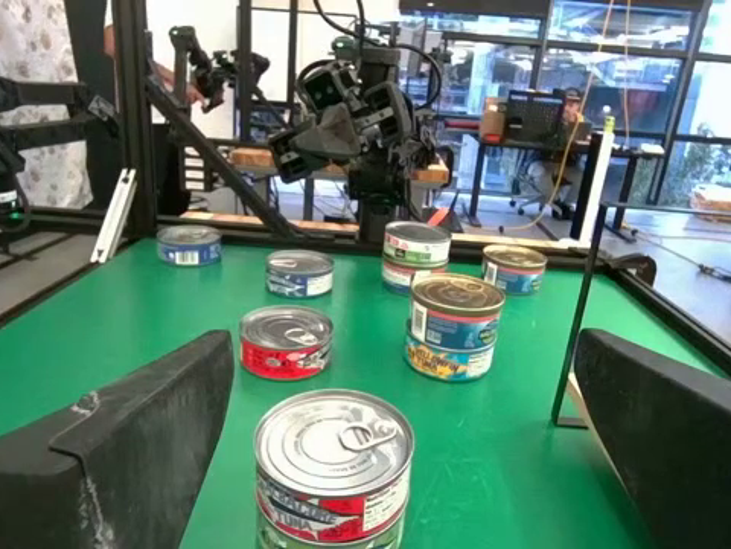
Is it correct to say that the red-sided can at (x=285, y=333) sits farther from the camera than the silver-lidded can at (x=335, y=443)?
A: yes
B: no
A: yes
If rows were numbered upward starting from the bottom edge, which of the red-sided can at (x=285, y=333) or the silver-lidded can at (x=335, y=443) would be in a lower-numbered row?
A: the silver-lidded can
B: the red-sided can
A: the silver-lidded can
